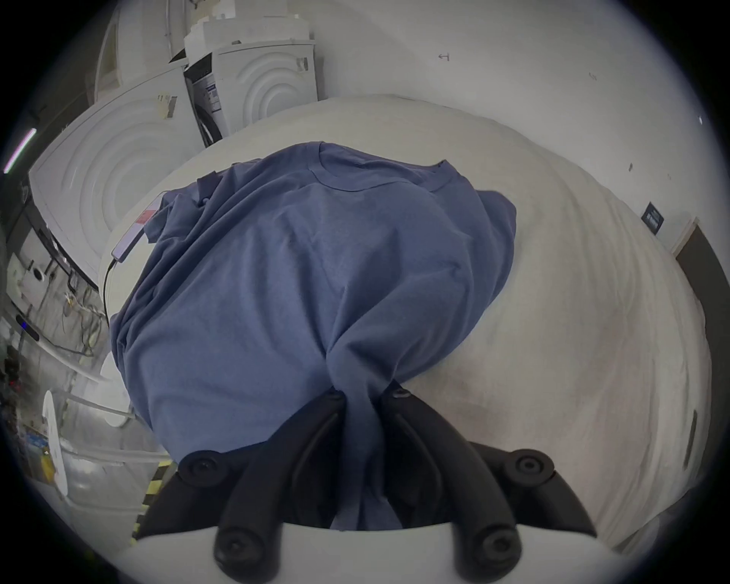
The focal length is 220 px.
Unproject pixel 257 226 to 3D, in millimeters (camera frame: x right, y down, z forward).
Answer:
(-101, -62, 182)

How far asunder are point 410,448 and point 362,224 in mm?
156

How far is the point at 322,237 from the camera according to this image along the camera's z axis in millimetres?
164

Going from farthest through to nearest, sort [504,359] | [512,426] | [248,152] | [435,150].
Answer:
[248,152], [435,150], [504,359], [512,426]

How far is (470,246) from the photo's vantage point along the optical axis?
15.8 centimetres

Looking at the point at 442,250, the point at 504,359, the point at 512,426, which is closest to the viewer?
the point at 512,426

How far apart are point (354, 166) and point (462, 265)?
0.180 metres

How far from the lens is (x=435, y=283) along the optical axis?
13.1 centimetres

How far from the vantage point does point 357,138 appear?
31.3 centimetres

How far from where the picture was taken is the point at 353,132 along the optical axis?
0.337m

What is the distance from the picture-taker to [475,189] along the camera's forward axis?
226 mm

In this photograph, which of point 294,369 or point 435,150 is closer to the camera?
point 294,369

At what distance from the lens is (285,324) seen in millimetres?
134

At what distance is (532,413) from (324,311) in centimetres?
15.7

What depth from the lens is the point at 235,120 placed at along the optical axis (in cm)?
52.0

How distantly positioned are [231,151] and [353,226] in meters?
0.408

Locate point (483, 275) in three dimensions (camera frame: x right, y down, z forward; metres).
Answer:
(0.089, -0.013, 0.149)

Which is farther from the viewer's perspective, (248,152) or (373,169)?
(248,152)

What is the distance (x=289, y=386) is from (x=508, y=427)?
13.7 cm

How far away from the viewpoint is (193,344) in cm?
12.6

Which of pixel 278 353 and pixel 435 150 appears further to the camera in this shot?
pixel 435 150

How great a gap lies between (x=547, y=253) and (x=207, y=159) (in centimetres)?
62.7

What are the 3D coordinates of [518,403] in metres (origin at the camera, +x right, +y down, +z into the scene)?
(0.099, 0.071, 0.104)
